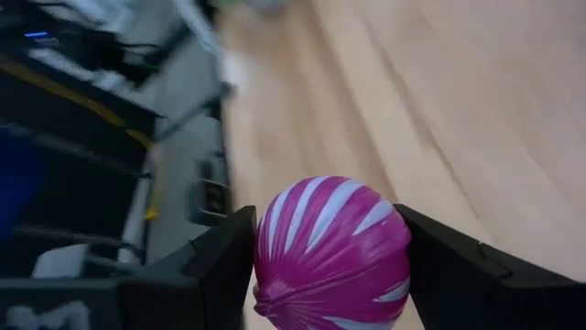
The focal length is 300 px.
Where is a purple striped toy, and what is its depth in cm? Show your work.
Pixel: (334, 235)
Edges: (255, 253), (406, 253)
Span in the image = 406 - 255 = 151 px
Actual span ≈ 4.3 cm
Depth = focal length · actual span / span in the image = 300 · 4.3 / 151 = 8.5 cm
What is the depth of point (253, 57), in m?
0.453
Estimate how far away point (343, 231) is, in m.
0.080
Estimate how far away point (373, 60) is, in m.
0.309
